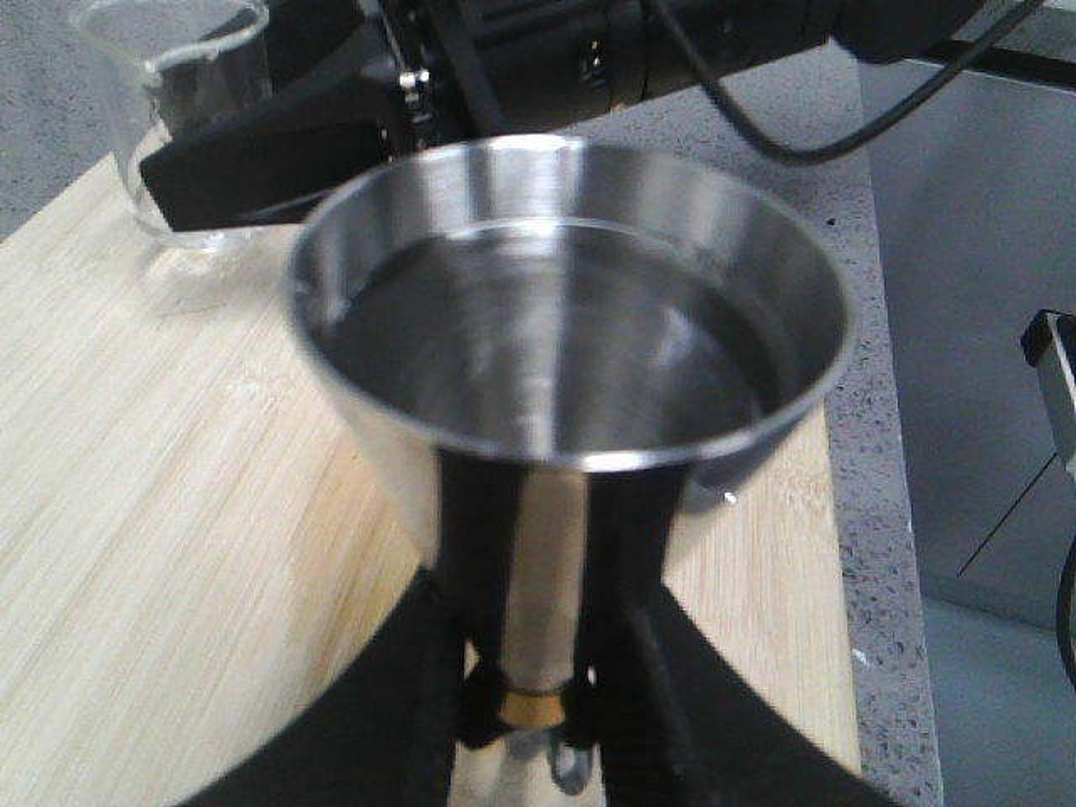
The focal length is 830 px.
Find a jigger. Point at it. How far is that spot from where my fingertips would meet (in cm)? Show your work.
Where the fingertips would meet: at (536, 605), depth ≈ 11.6 cm
Jigger: at (565, 335), depth ≈ 11.9 cm
Forward = object depth − fingertip depth = 11.9 − 11.6 = 0.3 cm
Right of the fingertips ≈ 0.4 cm
Down from the fingertips ≈ -3.8 cm
Distance = √(forward² + right² + down²) = √(0.3² + 0.4² + (-3.8)²) = 3.8 cm
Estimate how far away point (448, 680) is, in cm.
8.3
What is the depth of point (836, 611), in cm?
21.1
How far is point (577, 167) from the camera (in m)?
0.112
